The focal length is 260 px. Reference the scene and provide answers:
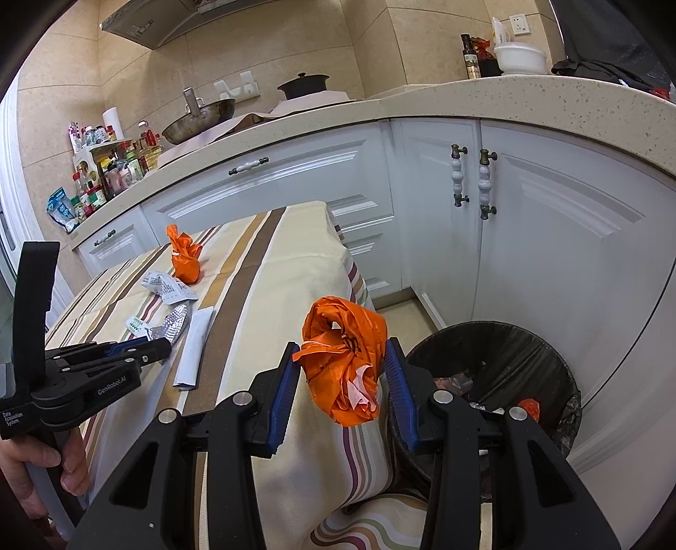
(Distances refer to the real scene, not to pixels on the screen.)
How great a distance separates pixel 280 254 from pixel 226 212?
51.4cm

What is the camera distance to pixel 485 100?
24.2 cm

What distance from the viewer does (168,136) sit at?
0.703m

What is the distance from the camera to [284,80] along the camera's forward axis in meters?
0.916

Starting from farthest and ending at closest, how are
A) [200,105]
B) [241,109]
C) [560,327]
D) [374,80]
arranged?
[241,109] → [374,80] → [200,105] → [560,327]

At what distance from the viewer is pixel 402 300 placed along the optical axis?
1065 mm

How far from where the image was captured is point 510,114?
0.215 metres

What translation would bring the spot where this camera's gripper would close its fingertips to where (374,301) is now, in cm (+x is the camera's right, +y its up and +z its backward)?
(12.9, -3.2, -91.0)

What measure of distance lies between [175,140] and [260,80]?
1.682 feet

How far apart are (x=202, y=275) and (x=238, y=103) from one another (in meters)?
1.094

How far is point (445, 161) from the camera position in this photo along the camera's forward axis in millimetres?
455

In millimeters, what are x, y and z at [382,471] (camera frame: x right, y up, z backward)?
(42, -196, -219)

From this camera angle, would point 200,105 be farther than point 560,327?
Yes

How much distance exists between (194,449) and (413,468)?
26.3 cm

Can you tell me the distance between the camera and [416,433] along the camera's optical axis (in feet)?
0.212

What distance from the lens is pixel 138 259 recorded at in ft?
1.595

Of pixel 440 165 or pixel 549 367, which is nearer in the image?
pixel 549 367

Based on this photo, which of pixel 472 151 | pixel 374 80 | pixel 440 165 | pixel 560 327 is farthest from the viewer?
pixel 374 80

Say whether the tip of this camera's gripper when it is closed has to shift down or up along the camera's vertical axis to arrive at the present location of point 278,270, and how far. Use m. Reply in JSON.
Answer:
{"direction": "up", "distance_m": 0.052}

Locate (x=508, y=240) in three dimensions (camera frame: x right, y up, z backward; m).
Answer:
(0.270, 0.071, -0.355)

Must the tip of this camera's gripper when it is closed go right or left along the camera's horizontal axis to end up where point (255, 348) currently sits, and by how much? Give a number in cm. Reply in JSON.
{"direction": "left", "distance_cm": 6.5}

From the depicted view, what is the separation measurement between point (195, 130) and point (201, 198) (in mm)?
304

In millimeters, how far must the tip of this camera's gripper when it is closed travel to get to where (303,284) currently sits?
119

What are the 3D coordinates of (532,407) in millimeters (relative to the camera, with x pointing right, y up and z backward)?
(273, -175, -264)

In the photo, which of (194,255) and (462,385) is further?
(462,385)

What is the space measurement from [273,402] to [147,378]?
184 mm

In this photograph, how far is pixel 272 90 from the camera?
0.935m
